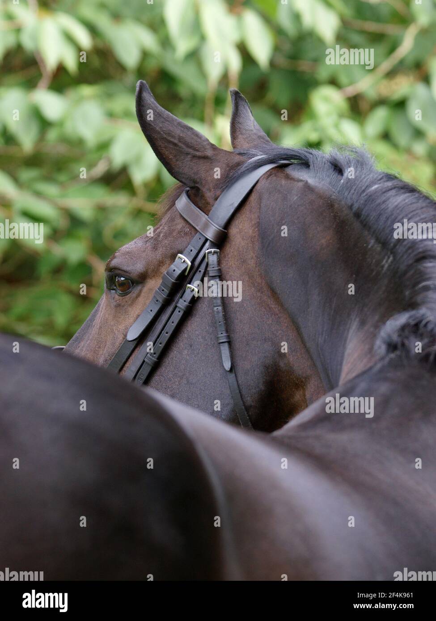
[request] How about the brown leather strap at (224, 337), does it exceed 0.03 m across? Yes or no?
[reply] No
